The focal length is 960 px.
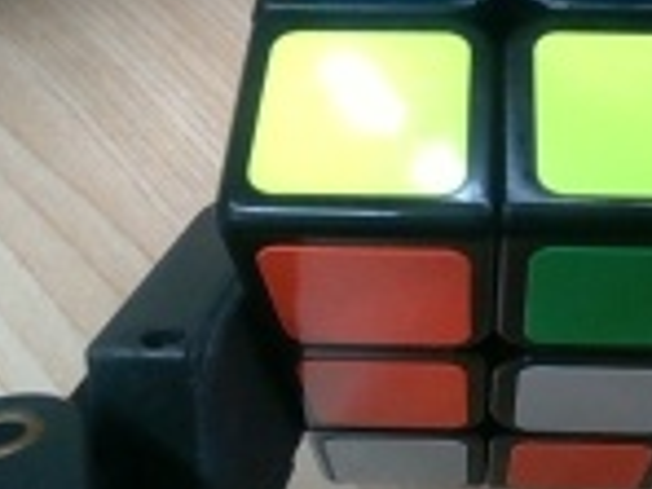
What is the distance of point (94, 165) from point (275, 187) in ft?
0.46

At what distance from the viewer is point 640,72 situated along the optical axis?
5.8 centimetres

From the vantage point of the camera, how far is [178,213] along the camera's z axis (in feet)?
0.60

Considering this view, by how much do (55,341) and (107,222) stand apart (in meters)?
0.03

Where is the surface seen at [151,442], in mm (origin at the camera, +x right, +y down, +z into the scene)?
(-11, 12, 64)

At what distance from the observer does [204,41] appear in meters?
0.21

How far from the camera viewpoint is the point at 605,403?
0.244ft

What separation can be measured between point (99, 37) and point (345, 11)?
0.16 m

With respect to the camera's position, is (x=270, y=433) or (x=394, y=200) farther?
(x=270, y=433)

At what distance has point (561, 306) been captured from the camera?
62 millimetres

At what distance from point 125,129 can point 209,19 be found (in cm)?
3.3

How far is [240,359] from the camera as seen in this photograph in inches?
2.65

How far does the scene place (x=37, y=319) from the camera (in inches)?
6.85

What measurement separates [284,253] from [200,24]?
161mm

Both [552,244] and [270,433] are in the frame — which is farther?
[270,433]

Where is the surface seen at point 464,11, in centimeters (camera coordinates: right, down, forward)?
(0.9, -1.6, 6.2)

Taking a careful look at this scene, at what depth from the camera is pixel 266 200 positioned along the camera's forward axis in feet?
0.19

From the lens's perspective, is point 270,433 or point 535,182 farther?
point 270,433

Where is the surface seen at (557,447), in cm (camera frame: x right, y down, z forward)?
(2.0, 1.8, 8.3)

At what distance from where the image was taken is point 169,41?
20.9cm
